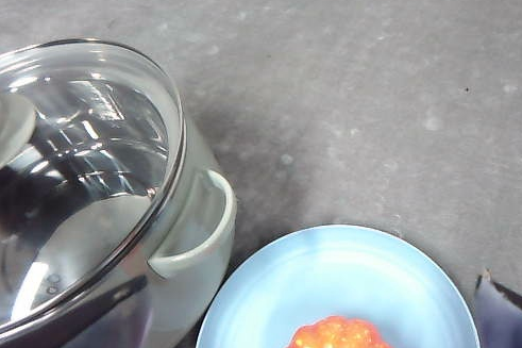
Robot, is the plate near 390,272 under 600 mm from your finger tips? yes
